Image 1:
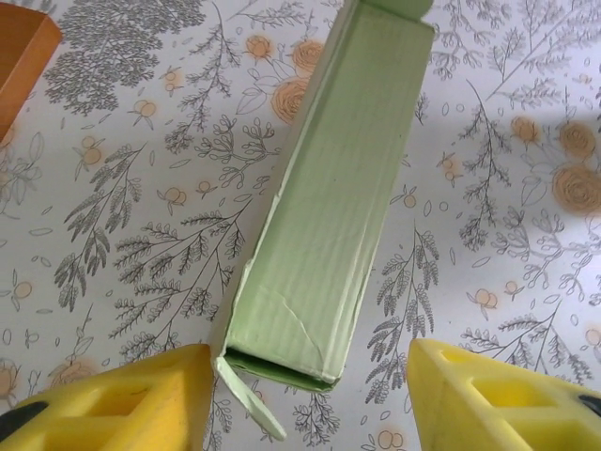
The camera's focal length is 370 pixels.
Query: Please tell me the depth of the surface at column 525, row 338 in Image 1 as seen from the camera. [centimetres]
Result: 21.7 centimetres
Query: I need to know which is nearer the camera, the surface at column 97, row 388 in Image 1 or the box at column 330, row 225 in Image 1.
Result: the surface at column 97, row 388 in Image 1
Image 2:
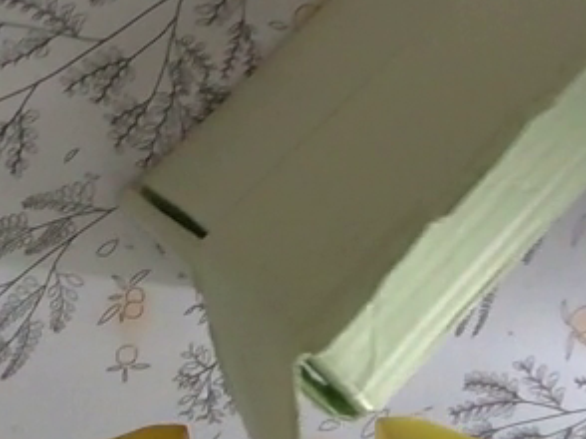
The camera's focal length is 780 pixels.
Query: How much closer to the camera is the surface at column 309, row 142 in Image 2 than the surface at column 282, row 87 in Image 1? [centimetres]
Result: 10.7 centimetres
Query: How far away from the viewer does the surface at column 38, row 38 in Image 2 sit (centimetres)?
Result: 20.4 centimetres
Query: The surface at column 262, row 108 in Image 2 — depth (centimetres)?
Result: 19.1 centimetres
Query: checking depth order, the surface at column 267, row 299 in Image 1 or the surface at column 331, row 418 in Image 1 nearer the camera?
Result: the surface at column 267, row 299 in Image 1
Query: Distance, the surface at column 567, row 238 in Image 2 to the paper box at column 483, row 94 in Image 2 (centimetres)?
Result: 14.1 centimetres
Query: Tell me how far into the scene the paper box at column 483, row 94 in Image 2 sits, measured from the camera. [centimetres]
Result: 12.9 centimetres
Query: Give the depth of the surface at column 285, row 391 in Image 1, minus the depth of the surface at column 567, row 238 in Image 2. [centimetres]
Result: -5.4 centimetres
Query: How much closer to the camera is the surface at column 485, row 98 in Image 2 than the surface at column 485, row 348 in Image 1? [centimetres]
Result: 8.6 centimetres
